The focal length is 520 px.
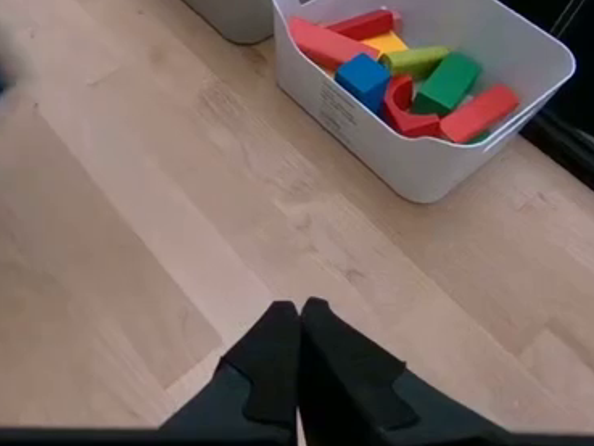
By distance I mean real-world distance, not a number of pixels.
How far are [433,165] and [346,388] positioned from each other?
0.309 metres

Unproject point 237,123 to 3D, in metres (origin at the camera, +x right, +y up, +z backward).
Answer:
(-0.050, 0.082, -0.430)

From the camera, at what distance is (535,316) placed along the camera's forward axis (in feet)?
1.213

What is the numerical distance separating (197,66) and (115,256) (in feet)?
0.637

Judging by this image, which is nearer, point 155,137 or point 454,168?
point 454,168

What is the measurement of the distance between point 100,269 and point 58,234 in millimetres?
44

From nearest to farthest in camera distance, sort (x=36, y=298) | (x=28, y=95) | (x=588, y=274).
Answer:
(x=36, y=298) → (x=588, y=274) → (x=28, y=95)

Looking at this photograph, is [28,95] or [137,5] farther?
[137,5]

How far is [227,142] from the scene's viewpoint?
0.419 m

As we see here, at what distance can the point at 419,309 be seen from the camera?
0.363 m

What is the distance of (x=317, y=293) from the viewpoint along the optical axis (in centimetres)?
36.1

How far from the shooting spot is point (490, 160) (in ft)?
1.430

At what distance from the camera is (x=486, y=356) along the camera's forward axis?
1.153 ft

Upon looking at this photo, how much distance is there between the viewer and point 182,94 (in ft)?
1.443

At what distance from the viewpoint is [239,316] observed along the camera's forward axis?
0.346m

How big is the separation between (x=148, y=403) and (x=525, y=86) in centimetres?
35.9

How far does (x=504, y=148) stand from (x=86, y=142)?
1.115 feet

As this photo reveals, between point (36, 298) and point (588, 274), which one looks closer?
point (36, 298)

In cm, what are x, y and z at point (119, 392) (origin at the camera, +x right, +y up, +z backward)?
(-11.0, -10.5, -31.3)

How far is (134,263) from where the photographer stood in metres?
0.357

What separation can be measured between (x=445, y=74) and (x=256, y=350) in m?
0.397

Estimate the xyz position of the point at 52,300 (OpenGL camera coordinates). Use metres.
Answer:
(-0.165, -0.052, -0.337)

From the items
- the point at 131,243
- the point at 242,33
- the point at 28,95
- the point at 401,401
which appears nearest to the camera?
the point at 401,401
